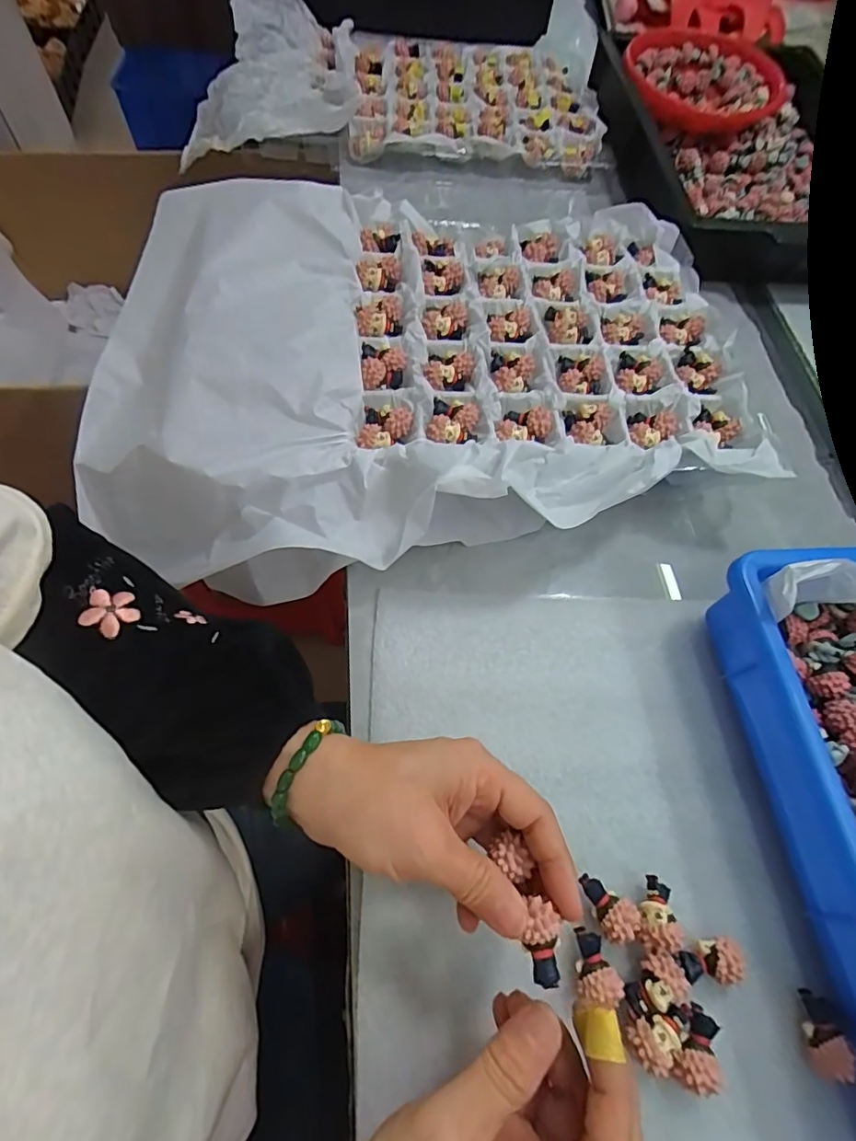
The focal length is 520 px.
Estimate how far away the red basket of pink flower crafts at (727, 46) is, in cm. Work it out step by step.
Opposite edges: (623, 62), (788, 92)
Physical span ≈ 19.3 cm
Span in the image = √((788 − 623)² + (92 − 62)²) = 168 px
Distance = focal length × physical span / span in the image = 520 × 19.3 / 168 = 59.7 cm
